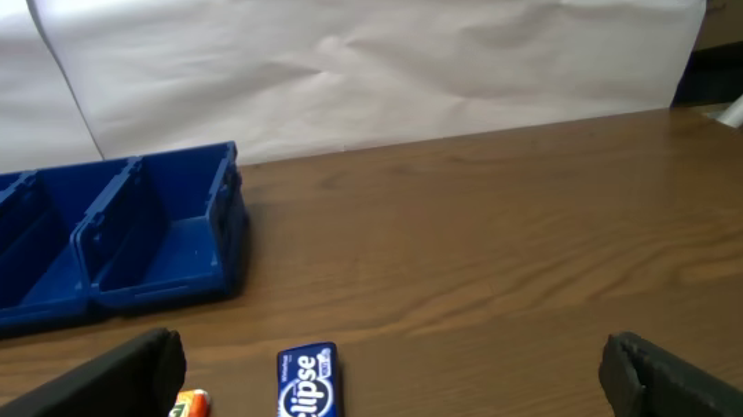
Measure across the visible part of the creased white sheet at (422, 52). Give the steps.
Physical size ≈ 80.3 cm
Opposite edges: (57, 52), (688, 52)
Apparent size = 688 − 57 = 631 px
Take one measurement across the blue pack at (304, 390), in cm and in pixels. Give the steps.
Physical size ≈ 3.6 cm
Opposite edges: (278, 390), (339, 390)
Apparent size = 339 − 278 = 61 px
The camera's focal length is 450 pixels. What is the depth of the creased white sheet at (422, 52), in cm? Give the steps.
Distance = focal length × physical size ÷ apparent size = 450 × 80.3 ÷ 631 = 57.3 cm
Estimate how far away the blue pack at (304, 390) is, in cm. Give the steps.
Distance = focal length × physical size ÷ apparent size = 450 × 3.6 ÷ 61 = 26.6 cm
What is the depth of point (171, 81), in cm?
53.1
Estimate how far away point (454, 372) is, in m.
0.296
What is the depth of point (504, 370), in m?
0.294
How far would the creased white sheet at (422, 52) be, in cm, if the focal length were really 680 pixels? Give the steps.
Distance = focal length × physical size ÷ apparent size = 680 × 80.3 ÷ 631 = 86.5 cm
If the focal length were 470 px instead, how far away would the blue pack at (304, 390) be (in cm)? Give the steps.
Distance = focal length × physical size ÷ apparent size = 470 × 3.6 ÷ 61 = 27.7 cm
